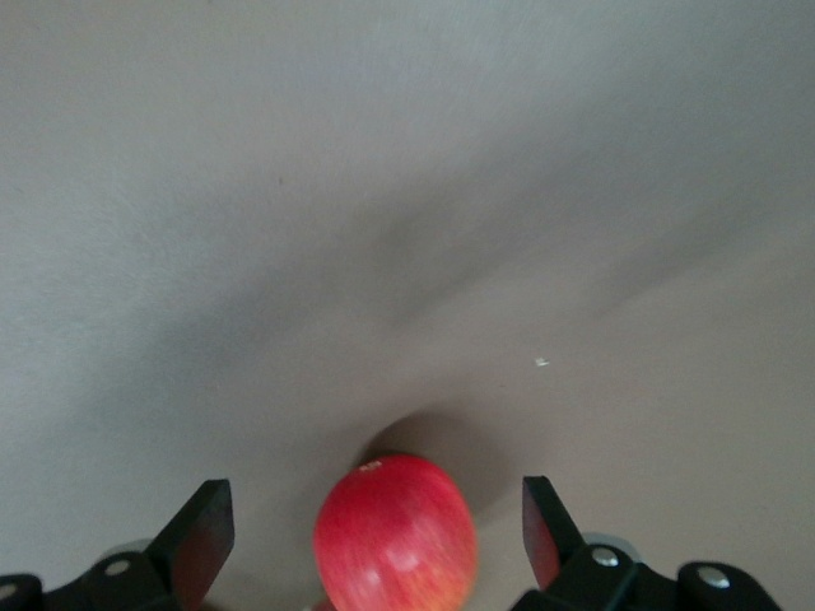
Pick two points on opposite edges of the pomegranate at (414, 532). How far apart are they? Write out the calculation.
Real size ≈ 7.8 cm
Opposite edges: (313, 532), (475, 532)
Apparent size = 475 - 313 = 162 px
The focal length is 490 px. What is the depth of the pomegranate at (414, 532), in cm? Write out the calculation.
Distance from the camera = focal length · real size / apparent size = 490 · 7.8 / 162 = 23.6 cm
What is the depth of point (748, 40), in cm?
20.9
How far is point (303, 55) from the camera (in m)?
0.20
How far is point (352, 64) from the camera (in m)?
0.20
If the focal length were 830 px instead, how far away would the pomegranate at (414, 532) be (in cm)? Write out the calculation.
Distance from the camera = focal length · real size / apparent size = 830 · 7.8 / 162 = 40.0 cm
